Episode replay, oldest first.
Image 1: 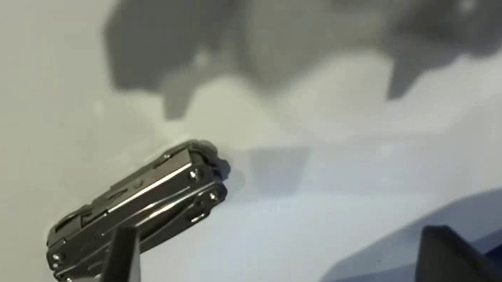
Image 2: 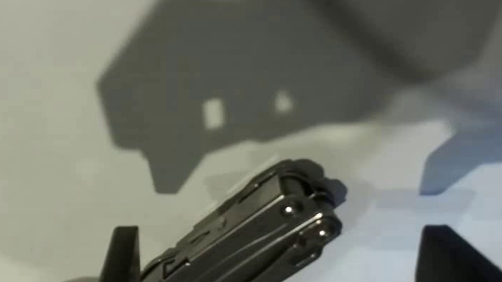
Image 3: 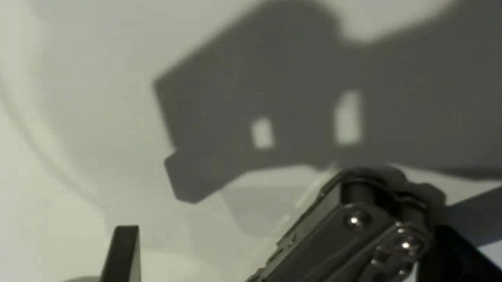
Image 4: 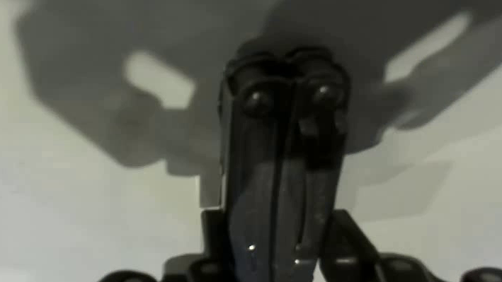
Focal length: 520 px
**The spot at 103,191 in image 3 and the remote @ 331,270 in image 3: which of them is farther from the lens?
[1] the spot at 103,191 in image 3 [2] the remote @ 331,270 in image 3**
1

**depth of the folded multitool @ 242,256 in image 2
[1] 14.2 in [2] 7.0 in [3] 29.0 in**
2

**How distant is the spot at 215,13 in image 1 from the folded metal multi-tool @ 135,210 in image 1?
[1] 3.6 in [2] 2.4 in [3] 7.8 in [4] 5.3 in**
1

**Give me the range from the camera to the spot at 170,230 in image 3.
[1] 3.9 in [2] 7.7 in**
2

